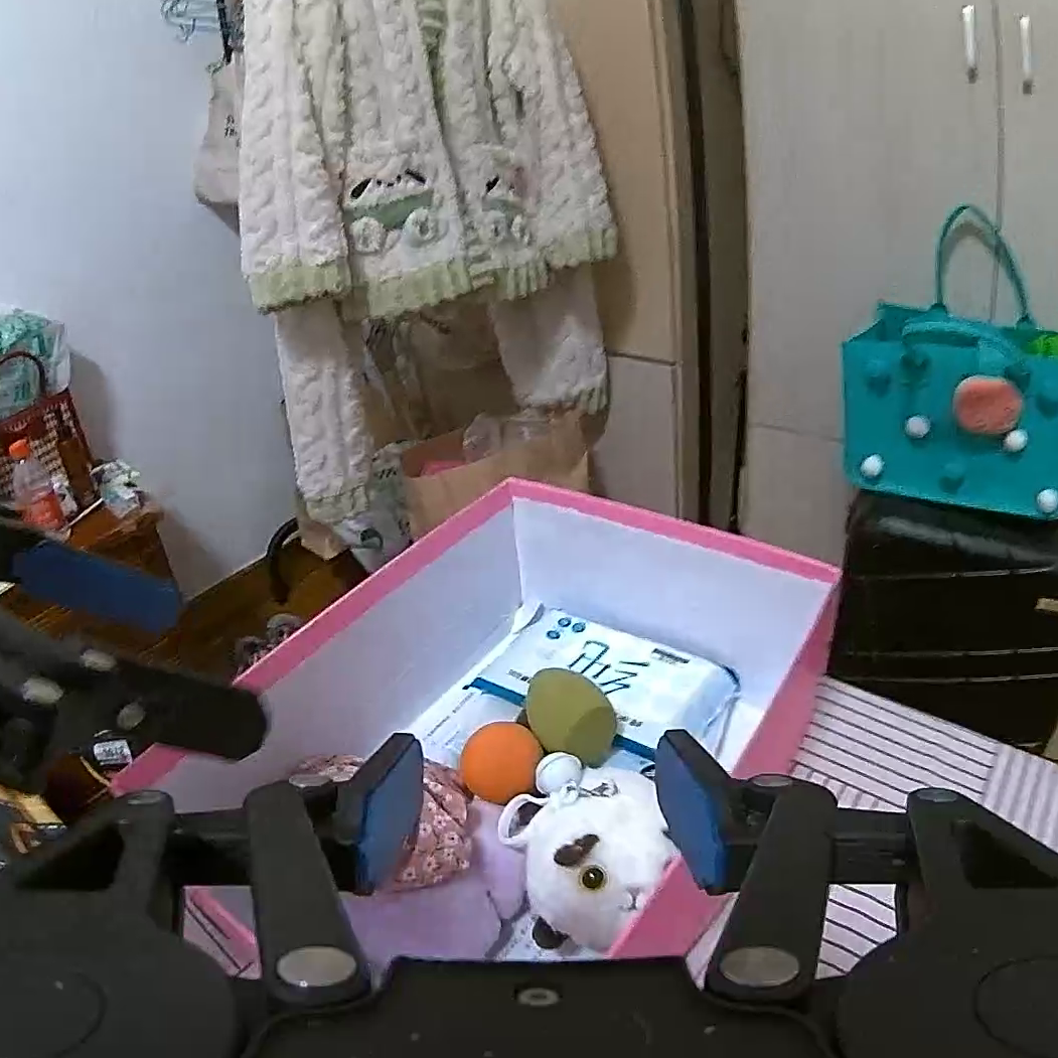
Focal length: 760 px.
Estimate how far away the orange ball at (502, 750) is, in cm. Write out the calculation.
Physical size ≈ 3.9 cm
Edge pixels: (490, 802), (509, 721)
Apparent size = √((509 − 490)² + (802 − 721)²) = 83 px
Distance from the camera = focal length × physical size / apparent size = 760 × 3.9 / 83 = 35.7 cm
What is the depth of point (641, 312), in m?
1.195
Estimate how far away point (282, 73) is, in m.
0.707
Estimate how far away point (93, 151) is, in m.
1.006
